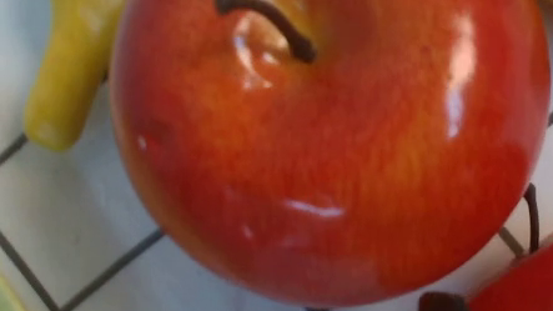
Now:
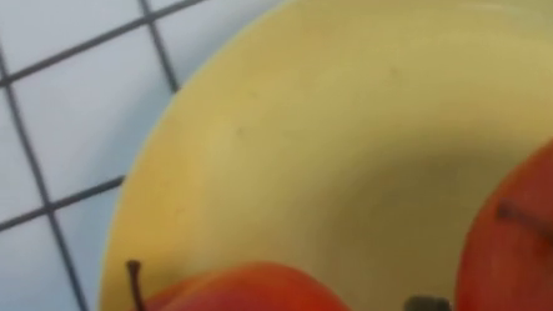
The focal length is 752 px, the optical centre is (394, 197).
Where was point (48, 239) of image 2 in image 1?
out of view
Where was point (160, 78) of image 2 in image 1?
out of view
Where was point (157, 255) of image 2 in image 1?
out of view
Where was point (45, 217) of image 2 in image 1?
out of view
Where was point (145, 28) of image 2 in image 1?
out of view
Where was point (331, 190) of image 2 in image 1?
out of view
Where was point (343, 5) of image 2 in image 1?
out of view
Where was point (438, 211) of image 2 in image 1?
out of view
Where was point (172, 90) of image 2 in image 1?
out of view
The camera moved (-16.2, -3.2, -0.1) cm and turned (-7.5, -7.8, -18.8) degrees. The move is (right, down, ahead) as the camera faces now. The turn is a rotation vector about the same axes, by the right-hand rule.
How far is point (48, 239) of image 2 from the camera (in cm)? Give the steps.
Same point in image 1: out of view, so can't triangulate
Estimated depth ≈ 23.5 cm
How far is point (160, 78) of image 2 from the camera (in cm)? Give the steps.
Same point in image 1: out of view, so can't triangulate
Estimated depth ≈ 22.8 cm
